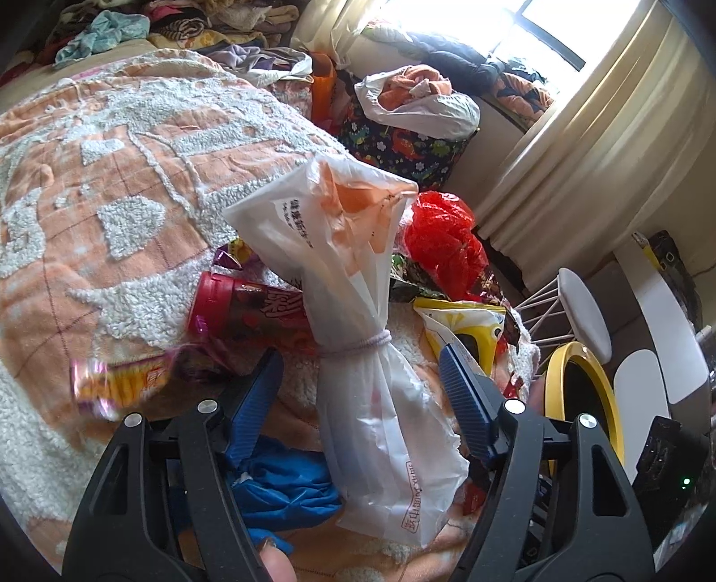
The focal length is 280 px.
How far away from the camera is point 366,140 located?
97.2 cm

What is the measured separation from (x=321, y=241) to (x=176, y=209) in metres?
0.125

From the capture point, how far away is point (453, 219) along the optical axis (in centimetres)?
21.5

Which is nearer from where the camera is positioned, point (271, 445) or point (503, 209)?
point (271, 445)

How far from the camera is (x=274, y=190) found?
0.085m

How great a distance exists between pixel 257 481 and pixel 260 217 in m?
0.093

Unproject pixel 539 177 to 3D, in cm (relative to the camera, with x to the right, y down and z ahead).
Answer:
(77.4, -45.7, 91.9)

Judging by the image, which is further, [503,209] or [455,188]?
[455,188]

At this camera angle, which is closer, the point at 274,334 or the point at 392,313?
the point at 274,334

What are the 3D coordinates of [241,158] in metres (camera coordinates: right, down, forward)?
(-0.098, -0.107, 0.201)

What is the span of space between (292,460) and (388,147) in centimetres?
103.8

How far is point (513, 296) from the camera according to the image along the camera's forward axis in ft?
4.187

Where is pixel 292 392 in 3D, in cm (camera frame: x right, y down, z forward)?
(-3.3, 5.5, 13.1)

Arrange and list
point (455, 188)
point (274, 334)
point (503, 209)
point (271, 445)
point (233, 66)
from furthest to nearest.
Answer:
point (455, 188)
point (503, 209)
point (233, 66)
point (274, 334)
point (271, 445)

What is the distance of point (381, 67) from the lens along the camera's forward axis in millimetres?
1148

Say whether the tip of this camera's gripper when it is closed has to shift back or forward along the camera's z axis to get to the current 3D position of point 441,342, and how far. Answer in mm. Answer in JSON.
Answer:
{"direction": "forward", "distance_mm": 57}

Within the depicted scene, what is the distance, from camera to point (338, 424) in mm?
92

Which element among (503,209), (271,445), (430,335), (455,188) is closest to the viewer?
(271,445)

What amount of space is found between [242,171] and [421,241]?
156 mm

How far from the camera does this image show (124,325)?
0.325ft

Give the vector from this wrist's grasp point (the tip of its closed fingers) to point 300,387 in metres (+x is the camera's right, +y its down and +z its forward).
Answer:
(-0.029, 0.018, 0.003)

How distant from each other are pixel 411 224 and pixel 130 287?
210mm

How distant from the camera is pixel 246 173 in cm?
19.0

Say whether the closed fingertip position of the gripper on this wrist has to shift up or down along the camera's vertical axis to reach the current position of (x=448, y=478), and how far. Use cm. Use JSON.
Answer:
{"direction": "down", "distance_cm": 4.8}

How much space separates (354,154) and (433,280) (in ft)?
3.218

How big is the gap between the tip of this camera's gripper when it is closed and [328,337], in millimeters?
32

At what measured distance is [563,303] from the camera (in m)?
0.634
